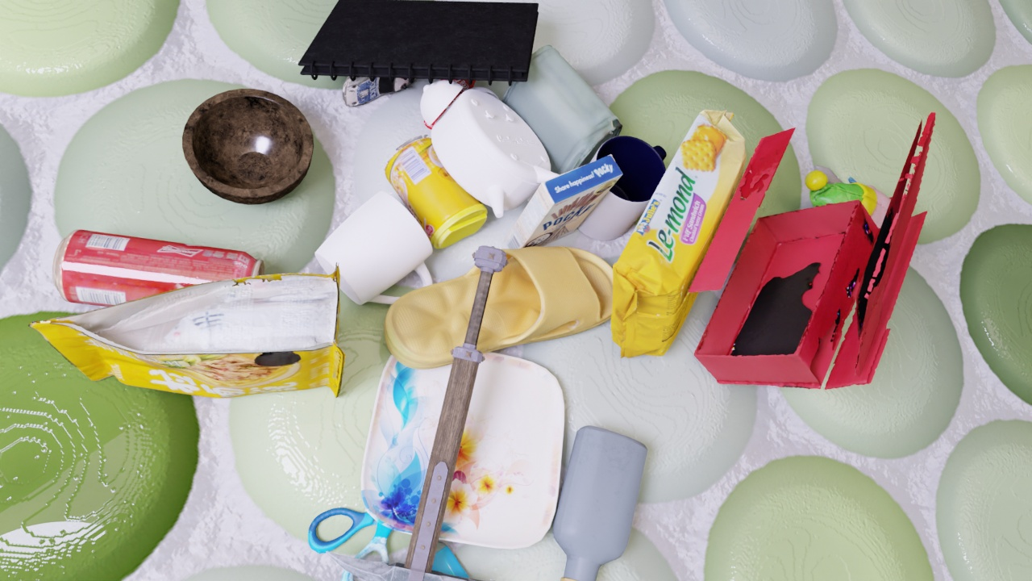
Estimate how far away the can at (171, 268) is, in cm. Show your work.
Edges: (57, 246), (261, 273)
Actual span ~ 18.9 cm
Apparent span = sqrt((261 - 57)**2 + (273 - 246)**2) = 206 px
Focal length ~ 740 px
Depth = focal length * actual span / apparent span = 740 * 18.9 / 206 = 67.9 cm
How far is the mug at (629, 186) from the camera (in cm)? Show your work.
Edges: (637, 138), (600, 240)
Actual span ~ 12.0 cm
Apparent span = sqrt((637 - 600)**2 + (240 - 138)**2) = 109 px
Depth = focal length * actual span / apparent span = 740 * 12.0 / 109 = 81.5 cm
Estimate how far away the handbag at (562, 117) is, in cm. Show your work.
Edges: (532, 54), (605, 141)
Actual span ~ 12.6 cm
Apparent span = sqrt((605 - 532)**2 + (141 - 54)**2) = 114 px
Depth = focal length * actual span / apparent span = 740 * 12.6 / 114 = 81.8 cm
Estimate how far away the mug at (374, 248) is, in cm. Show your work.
Edges: (360, 205), (431, 284)
Actual span ~ 10.5 cm
Apparent span = sqrt((431 - 360)**2 + (284 - 205)**2) = 106 px
Depth = focal length * actual span / apparent span = 740 * 10.5 / 106 = 73.3 cm
